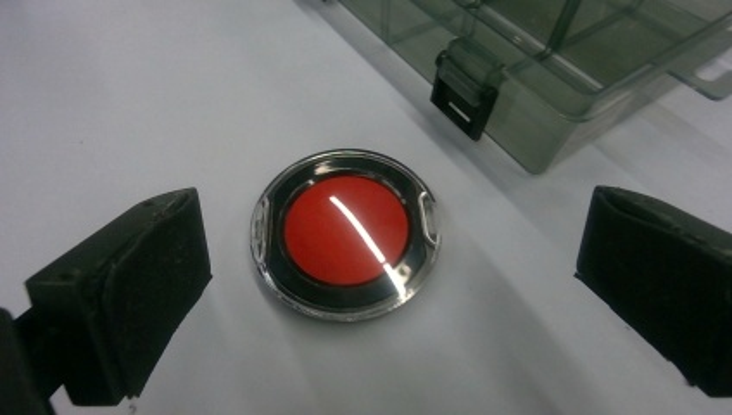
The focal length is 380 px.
Prompt: Give the depth of the surface at (636, 261) relative to the camera. I need it in cm. Number only.
Response: 7.1

Prompt: what is distance of the disc at pixel (346, 234) to the camera
I need it in cm. Number only.
Response: 12.2

Prompt: Seen from the camera, which is farther off, the surface at (28, 322) or the surface at (301, 23)?
Response: surface at (301, 23)

Prompt: How far away does the surface at (694, 329) sit from the point where this was shot? I need it in cm. Number only.
Response: 6.3

Prompt: Seen from the camera, which is farther off, the surface at (404, 61) or the surface at (211, 282)?
Response: surface at (404, 61)

Prompt: Need depth of the surface at (311, 163) from the camera. I need it in cm. Number only.
Response: 13.6

Prompt: What's the 3D distance the surface at (694, 329) to the disc at pixel (346, 234)? I need it in cm. Number only.
Response: 8.6

